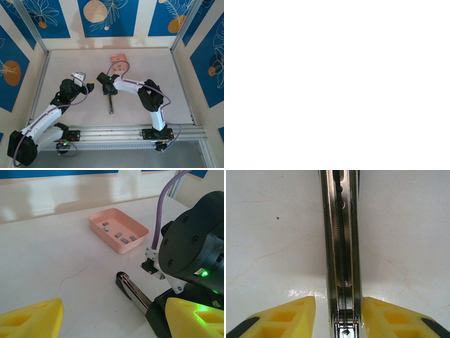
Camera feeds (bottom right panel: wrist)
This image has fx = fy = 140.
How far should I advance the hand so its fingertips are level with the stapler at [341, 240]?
1.0 cm ahead.
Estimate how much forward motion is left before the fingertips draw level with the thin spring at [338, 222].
Something like 1.4 cm.
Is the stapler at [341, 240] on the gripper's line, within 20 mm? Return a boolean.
false
